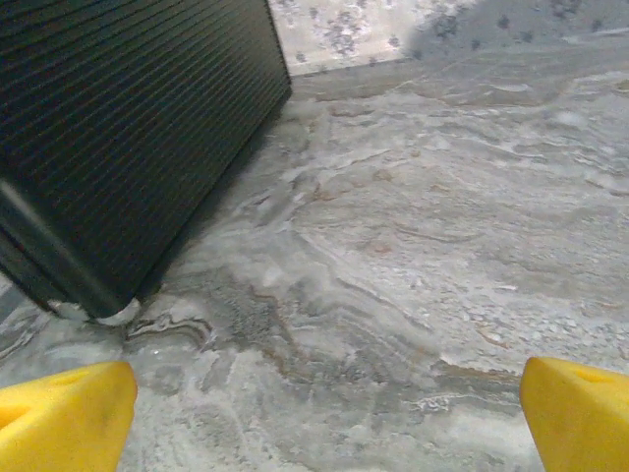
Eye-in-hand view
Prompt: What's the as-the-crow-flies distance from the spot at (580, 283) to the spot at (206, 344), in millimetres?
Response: 183

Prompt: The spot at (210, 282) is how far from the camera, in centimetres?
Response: 23.4

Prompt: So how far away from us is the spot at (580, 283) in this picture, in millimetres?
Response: 175

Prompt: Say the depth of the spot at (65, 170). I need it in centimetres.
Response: 17.6

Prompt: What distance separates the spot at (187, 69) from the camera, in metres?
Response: 0.248

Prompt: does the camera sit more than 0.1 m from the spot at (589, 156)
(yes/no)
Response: yes

